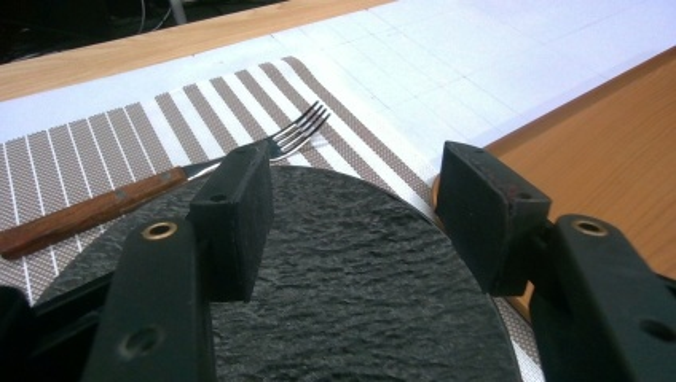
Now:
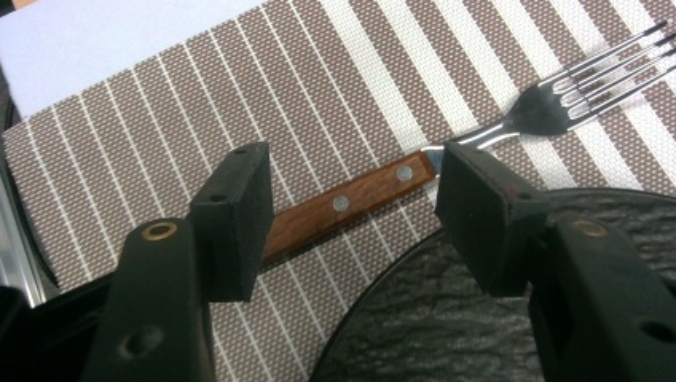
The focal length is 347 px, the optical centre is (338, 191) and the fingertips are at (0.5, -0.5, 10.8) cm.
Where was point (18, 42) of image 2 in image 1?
out of view
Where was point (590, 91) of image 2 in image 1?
[295, 139]
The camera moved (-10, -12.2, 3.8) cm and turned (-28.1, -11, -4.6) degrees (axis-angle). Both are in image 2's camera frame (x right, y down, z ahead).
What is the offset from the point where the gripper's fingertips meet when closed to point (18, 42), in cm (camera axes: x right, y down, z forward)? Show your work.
In image 1: out of view, so can't triangulate
Depth by eye ≈ 20.7 cm
Right of the camera ≈ -19.2 cm
Down from the camera ≈ -9.0 cm
Offset = (right, down, depth) - fingertips = (-19.2, -9.0, 20.7) - (0.5, -0.5, 10.8) = (-19.7, -8.5, 9.9) cm
If I closed now, would that point be between the fingertips? no
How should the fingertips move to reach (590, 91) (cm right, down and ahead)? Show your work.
In image 1: (295, 139)
Lens distortion: small
Corrected for the turn = (295, 139) rotated by (28.1, 11, 4.6) degrees = (374, -68)
Disparity in x = 374 - 590 = -216 px
Pixels from centre = 374 - 338 = 36 px
Depth = (focal length × move right - pixels from centre × move ahead) / disparity = (347 × (-10) - 36 × 3.8) / (-216) = (-3470 - 136.8) / (-216) = -3606.8 / (-216) = 16.7 cm
Right of the camera ≈ 12.3 cm
Down from the camera ≈ -4.9 cm
Offset = (right, down, depth) - fingertips = (12.3, -4.9, 16.7) - (0.5, -0.5, 10.8) = (11.8, -4.4, 5.9) cm
If I closed now, would that point be between the fingertips? no
